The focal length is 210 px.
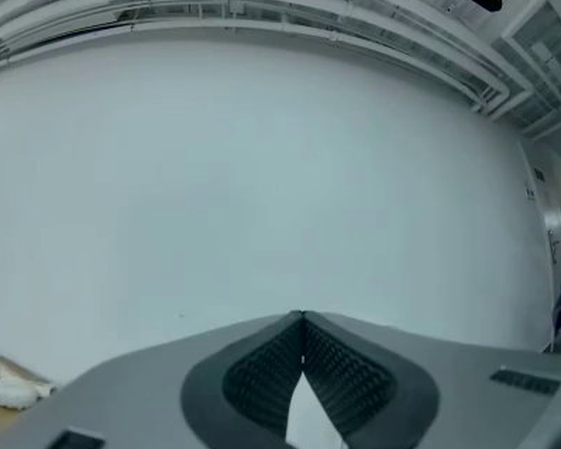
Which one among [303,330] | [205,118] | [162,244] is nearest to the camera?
[303,330]

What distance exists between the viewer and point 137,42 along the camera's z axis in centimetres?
92.2

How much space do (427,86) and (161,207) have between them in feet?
6.314

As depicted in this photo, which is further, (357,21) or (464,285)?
(357,21)

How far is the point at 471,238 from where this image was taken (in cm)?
94.0

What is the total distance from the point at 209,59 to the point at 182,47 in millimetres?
228

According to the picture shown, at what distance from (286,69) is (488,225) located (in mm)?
1562

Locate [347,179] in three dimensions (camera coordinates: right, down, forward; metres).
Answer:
(0.294, -0.198, 0.891)

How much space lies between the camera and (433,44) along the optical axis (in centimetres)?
87.0

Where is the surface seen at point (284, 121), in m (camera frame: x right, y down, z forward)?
(0.012, -0.477, 0.917)

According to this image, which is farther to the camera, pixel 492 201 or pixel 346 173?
pixel 492 201

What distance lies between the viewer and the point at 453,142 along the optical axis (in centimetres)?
110.3

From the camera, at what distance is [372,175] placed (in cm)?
91.8

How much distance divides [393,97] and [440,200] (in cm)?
71.3

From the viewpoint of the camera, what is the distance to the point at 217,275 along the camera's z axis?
0.728 m

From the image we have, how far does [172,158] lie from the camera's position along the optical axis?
801mm

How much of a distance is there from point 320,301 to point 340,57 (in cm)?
145.3

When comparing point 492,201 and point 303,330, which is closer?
point 303,330

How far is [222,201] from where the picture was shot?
31.08 inches

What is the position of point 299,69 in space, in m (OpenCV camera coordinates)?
(0.096, -0.880, 1.025)

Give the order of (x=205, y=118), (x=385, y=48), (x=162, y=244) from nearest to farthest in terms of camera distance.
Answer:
(x=162, y=244)
(x=205, y=118)
(x=385, y=48)

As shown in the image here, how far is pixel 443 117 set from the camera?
1153 millimetres

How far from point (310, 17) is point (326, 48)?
24.0 cm
